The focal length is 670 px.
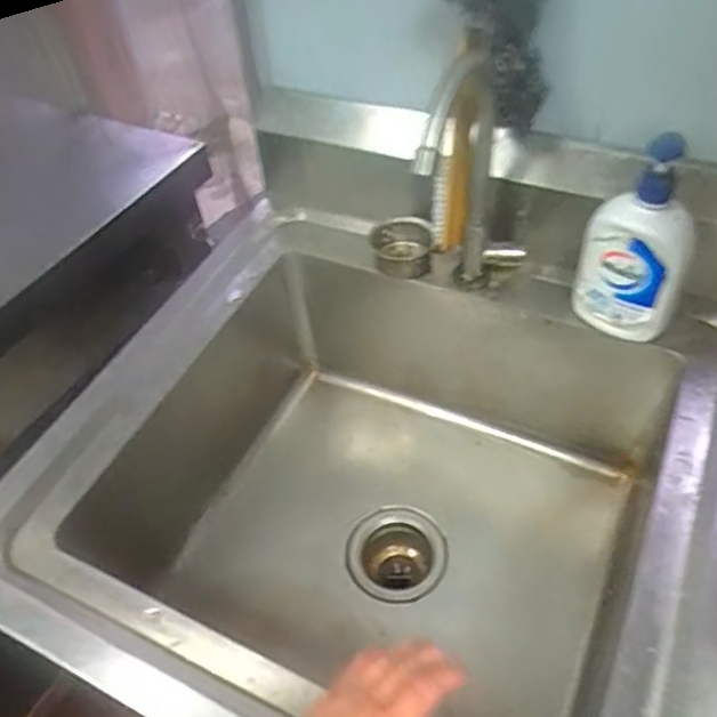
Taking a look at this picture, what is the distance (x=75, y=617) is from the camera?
513 millimetres

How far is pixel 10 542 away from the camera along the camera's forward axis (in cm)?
55.1

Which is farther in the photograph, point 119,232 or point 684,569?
point 119,232

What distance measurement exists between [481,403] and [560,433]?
4.04 inches

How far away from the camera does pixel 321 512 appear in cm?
81.3

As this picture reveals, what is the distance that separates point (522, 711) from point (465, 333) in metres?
0.388

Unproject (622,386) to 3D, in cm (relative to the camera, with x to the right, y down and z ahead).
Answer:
(27.8, 2.9, 70.3)

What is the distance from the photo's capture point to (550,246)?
0.681 meters

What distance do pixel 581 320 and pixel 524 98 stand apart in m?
0.219

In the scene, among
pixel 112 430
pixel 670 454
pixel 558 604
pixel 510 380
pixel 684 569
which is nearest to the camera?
pixel 684 569

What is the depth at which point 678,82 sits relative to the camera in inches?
25.43

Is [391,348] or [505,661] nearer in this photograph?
[505,661]

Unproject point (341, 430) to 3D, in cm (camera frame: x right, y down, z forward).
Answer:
(-2.1, 9.3, 85.7)

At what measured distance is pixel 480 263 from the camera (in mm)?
693

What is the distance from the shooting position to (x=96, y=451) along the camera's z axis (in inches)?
24.12

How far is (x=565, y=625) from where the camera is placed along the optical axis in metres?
0.681

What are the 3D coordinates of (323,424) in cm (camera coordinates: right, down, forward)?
(-4.5, 8.4, 85.8)

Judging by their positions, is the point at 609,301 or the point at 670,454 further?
the point at 609,301

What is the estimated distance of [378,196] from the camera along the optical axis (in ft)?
2.810

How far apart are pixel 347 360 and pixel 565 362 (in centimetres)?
29.8

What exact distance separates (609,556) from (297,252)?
47.3 cm

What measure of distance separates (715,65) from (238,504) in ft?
2.243

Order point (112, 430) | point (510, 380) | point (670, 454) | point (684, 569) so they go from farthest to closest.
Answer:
point (510, 380) > point (112, 430) > point (670, 454) > point (684, 569)
